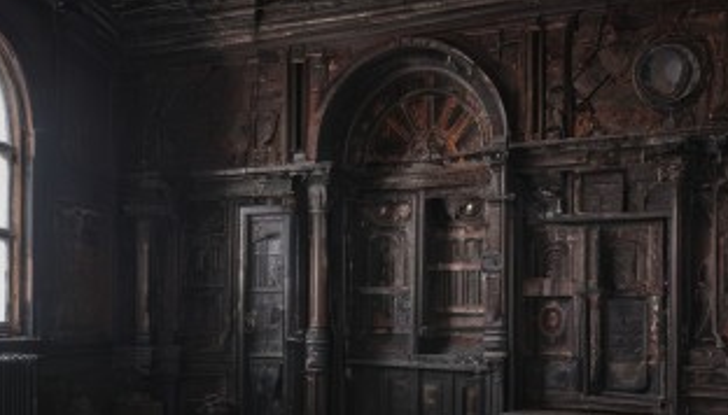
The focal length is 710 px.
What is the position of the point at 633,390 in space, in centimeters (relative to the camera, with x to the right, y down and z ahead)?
(230, 157, 595)

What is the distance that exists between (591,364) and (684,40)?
9.26 feet

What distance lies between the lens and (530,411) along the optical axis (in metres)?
6.06

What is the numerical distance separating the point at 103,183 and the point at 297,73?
7.55 ft

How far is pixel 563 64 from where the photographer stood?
20.8 ft

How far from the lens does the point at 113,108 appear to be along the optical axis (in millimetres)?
7677

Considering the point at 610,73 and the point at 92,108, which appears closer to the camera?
the point at 610,73

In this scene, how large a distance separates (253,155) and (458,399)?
321 cm

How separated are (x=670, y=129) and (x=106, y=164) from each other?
17.9 ft

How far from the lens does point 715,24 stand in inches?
234

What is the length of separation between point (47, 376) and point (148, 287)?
54.3 inches

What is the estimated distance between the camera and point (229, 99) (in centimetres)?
756

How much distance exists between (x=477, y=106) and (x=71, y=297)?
4.26 metres

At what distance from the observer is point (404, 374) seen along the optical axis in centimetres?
683

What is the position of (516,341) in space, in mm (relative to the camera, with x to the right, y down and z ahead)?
(1370, 1211, 6289)

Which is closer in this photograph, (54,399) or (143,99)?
(54,399)

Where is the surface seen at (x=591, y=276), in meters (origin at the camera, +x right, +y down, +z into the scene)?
(1.98, 0.61, 6.14)

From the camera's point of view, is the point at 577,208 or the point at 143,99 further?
the point at 143,99

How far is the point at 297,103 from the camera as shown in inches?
286

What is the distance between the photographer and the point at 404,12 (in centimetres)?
682

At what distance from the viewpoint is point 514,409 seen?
6.15 m
